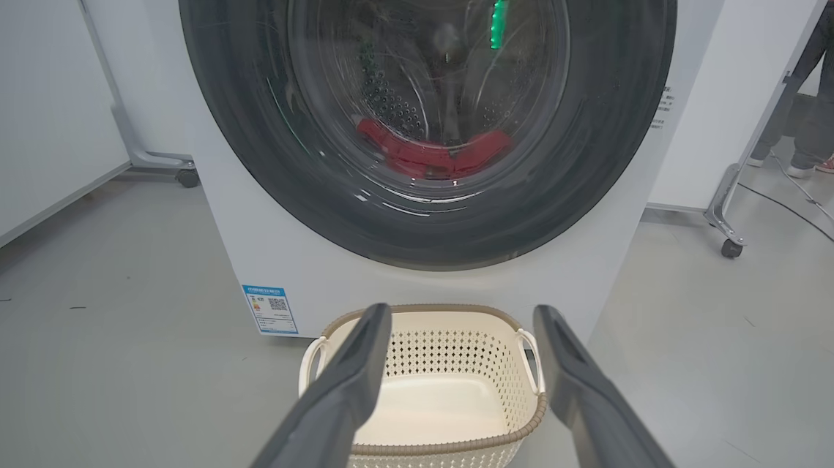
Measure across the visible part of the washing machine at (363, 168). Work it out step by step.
True size ≈ 56.6 cm
Endpoints: (198, 168), (658, 168)
Size in the image = 658 − 198 = 460 px
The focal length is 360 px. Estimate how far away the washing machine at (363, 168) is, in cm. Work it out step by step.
Depth = focal length × true size / size in the image = 360 × 56.6 / 460 = 44.3 cm
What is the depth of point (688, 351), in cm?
71.7
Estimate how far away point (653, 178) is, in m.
0.440
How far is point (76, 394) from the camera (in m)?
0.510
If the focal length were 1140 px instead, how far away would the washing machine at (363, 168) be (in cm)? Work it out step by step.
Depth = focal length × true size / size in the image = 1140 × 56.6 / 460 = 140.3 cm
